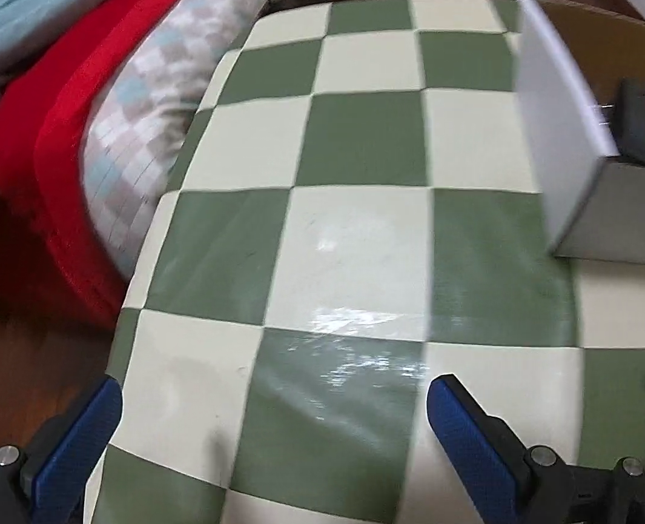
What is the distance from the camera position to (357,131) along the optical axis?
0.710ft

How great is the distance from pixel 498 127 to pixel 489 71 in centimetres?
5.8

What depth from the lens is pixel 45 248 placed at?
317mm

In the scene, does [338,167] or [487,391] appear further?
[338,167]

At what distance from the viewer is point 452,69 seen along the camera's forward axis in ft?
0.738

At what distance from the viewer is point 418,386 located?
0.487 feet

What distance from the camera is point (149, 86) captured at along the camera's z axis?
11.24 inches

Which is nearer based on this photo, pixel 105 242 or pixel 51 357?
pixel 105 242

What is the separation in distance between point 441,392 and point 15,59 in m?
0.595

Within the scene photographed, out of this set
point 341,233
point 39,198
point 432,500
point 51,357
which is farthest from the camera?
point 51,357

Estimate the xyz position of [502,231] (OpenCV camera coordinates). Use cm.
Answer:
(9.0, -1.5, 16.9)

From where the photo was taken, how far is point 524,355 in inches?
5.62

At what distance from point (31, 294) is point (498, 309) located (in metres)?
0.600

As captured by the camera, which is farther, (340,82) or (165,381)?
(340,82)

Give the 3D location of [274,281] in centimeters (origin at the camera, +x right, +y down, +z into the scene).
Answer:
(-2.4, 1.0, 18.5)

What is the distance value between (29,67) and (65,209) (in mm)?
295

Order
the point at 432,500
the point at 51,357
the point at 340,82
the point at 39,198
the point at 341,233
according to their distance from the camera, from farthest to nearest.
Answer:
the point at 51,357, the point at 39,198, the point at 340,82, the point at 341,233, the point at 432,500

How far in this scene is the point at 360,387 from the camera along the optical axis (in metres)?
0.154

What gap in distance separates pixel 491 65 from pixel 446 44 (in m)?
0.041

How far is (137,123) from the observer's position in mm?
267

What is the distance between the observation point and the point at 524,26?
0.149m

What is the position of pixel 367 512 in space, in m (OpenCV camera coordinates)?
(0.022, 0.103, 0.128)

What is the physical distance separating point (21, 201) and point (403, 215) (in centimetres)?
33.8
